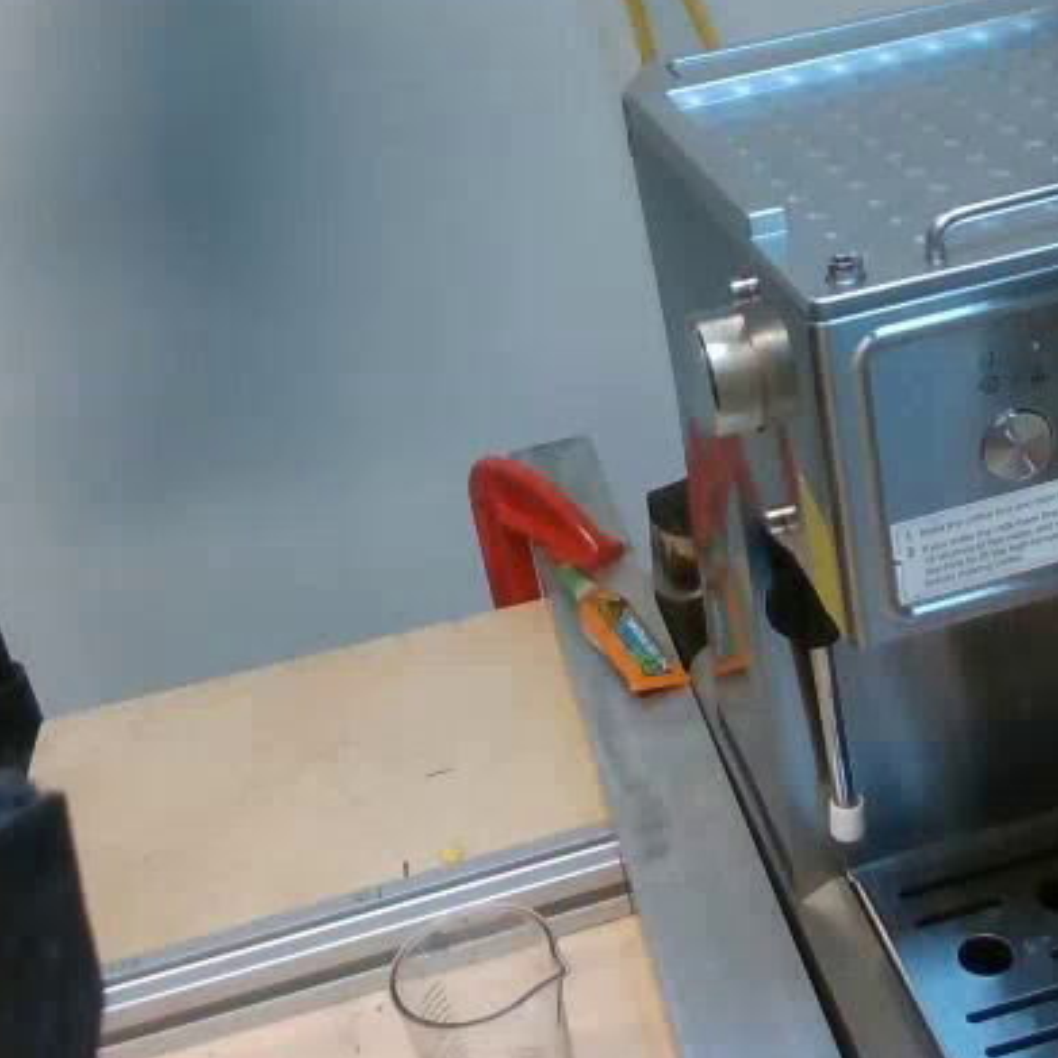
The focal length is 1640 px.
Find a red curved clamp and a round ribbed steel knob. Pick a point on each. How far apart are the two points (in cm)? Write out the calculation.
Red curved clamp: pixel (518, 501), depth ≈ 87.8 cm
Round ribbed steel knob: pixel (1018, 439), depth ≈ 41.5 cm
Difference across the image ≈ 18.1 cm
Depth difference = 87.8 − 41.5 = 46.3 cm
Straight-line distance = √(difference across the image² + depth difference²) = √(18.1² + 46.3²) = 49.7 cm
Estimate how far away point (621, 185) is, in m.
1.356
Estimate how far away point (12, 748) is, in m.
1.050
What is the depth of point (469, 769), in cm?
78.9
